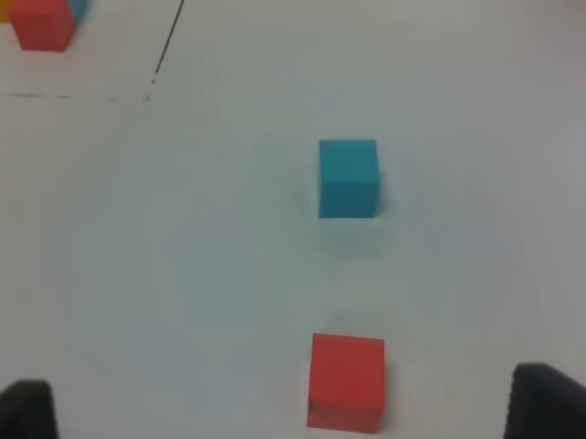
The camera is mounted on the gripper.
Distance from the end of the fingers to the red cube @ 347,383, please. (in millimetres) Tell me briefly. The gap from the gripper tips to the red cube @ 347,383 is around 221 millimetres.
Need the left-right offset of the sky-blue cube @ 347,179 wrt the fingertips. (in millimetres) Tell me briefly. Measured left/right from the fingertips, the sky-blue cube @ 347,179 sits 68 millimetres right.
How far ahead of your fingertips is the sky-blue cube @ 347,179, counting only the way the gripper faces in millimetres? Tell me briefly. Along the tool axis, the sky-blue cube @ 347,179 sits beyond the tool tip by 307 millimetres.
